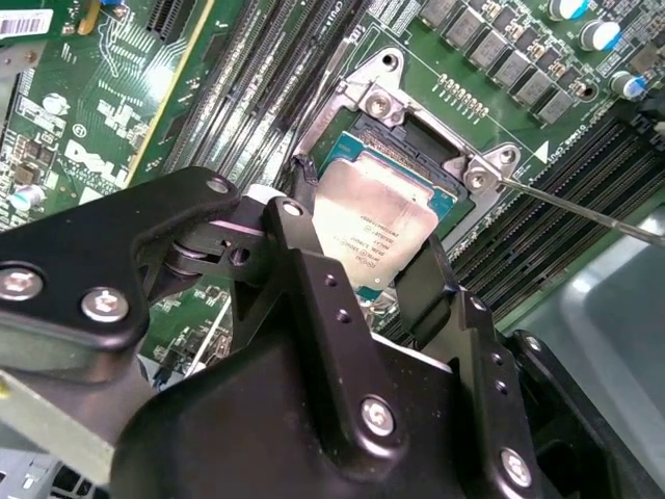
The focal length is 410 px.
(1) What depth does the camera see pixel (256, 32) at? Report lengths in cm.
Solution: 13.5 centimeters
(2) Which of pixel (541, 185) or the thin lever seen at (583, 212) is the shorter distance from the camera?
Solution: The thin lever seen at (583, 212)
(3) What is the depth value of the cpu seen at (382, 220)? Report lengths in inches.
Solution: 5.8 inches
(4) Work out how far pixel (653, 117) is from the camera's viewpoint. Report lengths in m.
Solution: 0.131 meters
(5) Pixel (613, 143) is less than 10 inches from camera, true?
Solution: Yes
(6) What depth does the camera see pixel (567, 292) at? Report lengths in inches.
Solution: 7.0 inches
